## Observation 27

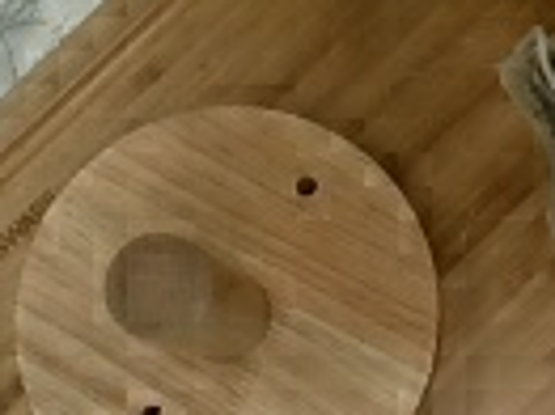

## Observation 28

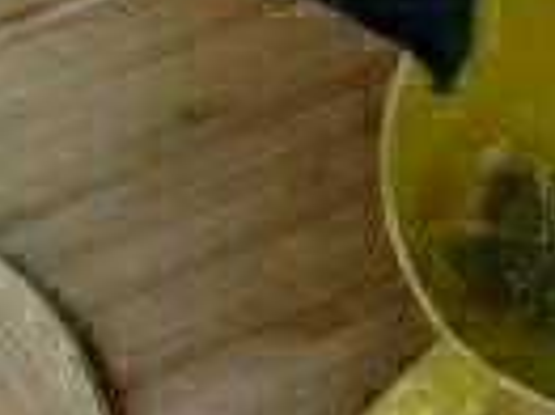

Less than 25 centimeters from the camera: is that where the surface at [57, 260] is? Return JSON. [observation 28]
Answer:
{"result": false}
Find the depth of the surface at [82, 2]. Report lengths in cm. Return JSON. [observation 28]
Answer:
{"result_cm": 37.0}
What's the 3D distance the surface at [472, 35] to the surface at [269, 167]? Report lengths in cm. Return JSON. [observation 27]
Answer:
{"result_cm": 8.8}
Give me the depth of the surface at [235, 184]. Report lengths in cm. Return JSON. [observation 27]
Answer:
{"result_cm": 44.6}
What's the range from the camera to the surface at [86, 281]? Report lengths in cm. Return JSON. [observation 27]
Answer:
{"result_cm": 45.2}
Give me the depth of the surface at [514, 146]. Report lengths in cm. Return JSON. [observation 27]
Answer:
{"result_cm": 45.1}
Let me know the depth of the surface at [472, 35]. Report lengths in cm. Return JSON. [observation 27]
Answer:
{"result_cm": 46.4}
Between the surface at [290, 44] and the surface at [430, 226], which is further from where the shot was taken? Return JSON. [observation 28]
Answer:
{"result": "surface at [290, 44]"}
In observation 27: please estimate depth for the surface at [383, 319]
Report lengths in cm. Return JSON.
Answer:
{"result_cm": 42.5}
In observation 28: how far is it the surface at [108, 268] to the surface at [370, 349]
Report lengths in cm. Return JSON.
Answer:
{"result_cm": 7.0}
